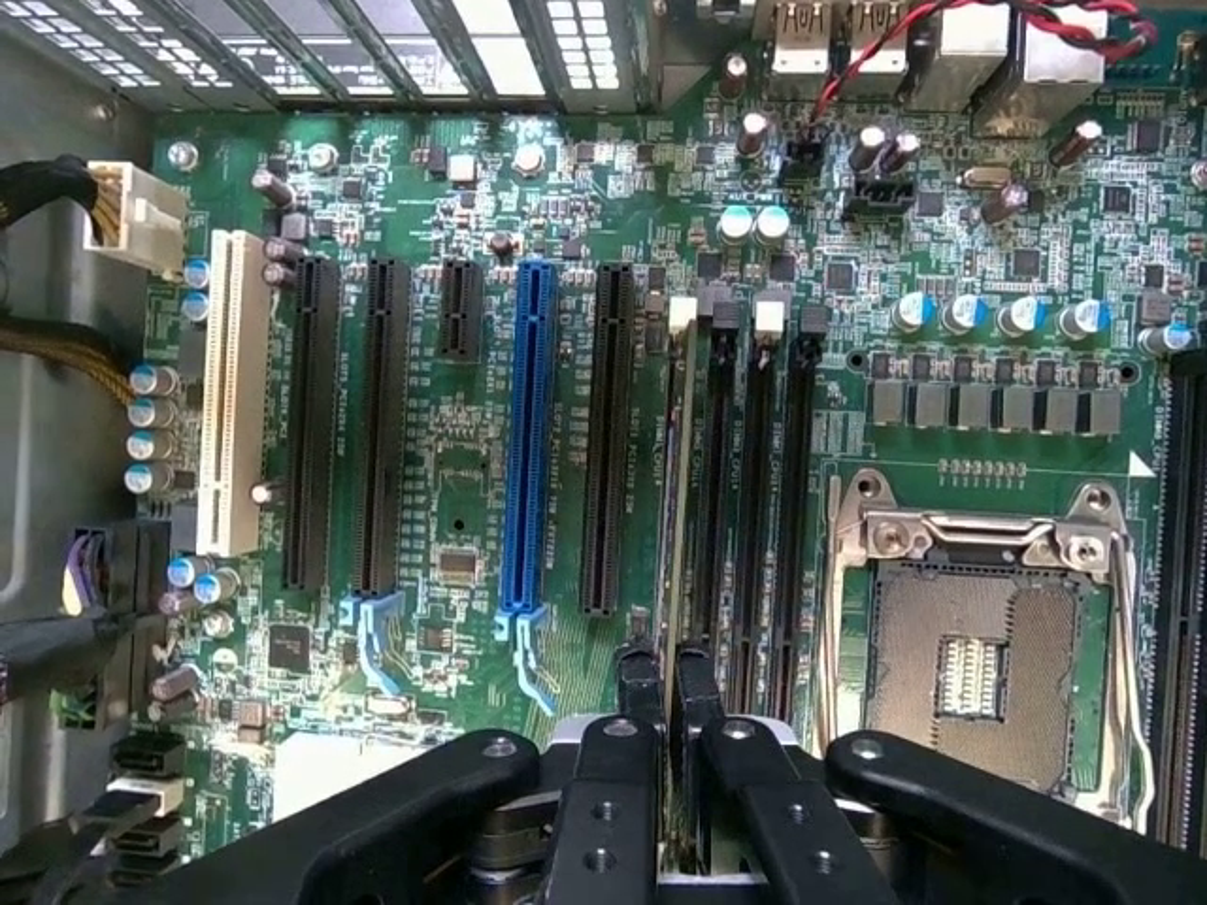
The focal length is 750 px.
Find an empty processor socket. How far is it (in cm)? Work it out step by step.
Location: (962, 653)
Opposite edges: (874, 668), (1066, 682)
Size in the image = √((1066 − 874)² + (682 − 668)²) = 193 px
Actual size ≈ 4.7 cm
Distance = focal length × actual size / size in the image = 750 × 4.7 / 193 = 18.3 cm
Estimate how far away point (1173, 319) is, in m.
0.183
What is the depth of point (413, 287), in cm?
20.3
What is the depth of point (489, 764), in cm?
9.8
